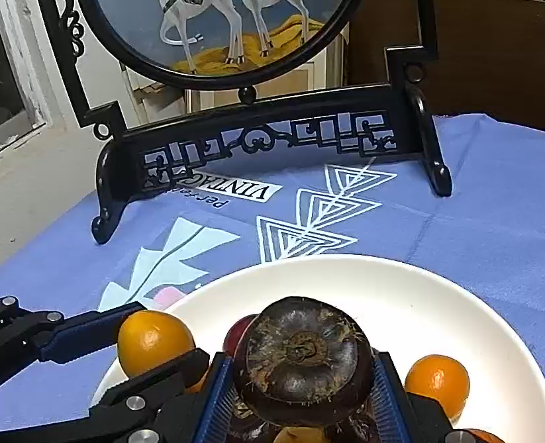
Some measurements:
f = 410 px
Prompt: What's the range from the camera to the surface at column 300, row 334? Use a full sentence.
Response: From the lens, the surface at column 300, row 334 is about 11.4 cm away.

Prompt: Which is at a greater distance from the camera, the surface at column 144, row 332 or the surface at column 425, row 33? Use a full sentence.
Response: Checking the surface at column 144, row 332 against the surface at column 425, row 33, the farther from the camera turns out to be the surface at column 425, row 33.

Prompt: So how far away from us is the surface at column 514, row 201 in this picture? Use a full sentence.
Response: The depth of the surface at column 514, row 201 is 34.2 cm.

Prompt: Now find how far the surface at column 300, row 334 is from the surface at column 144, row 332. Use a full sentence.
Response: The surface at column 144, row 332 and the surface at column 300, row 334 sit about 8.4 cm from each other.

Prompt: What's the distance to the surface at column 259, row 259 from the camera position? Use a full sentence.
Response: The surface at column 259, row 259 sits 34.8 cm from the camera.

